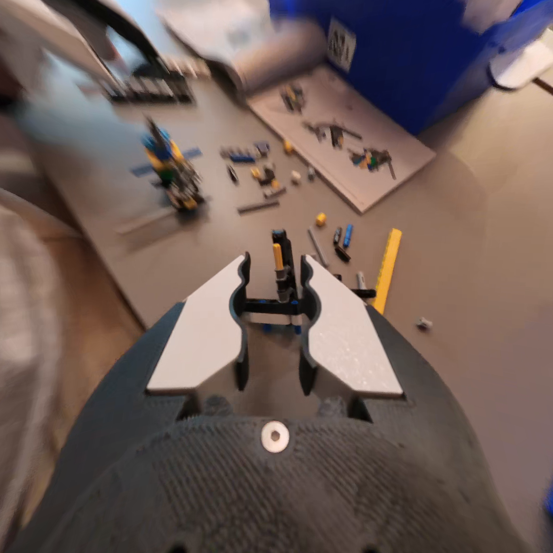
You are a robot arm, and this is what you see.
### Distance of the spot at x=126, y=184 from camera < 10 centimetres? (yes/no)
No

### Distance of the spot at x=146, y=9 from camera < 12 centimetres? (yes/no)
No

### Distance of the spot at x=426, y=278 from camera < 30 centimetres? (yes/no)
Yes

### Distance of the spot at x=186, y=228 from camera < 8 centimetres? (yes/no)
No

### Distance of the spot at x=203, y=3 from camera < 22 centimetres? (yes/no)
No

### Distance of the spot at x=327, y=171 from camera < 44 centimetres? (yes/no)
Yes

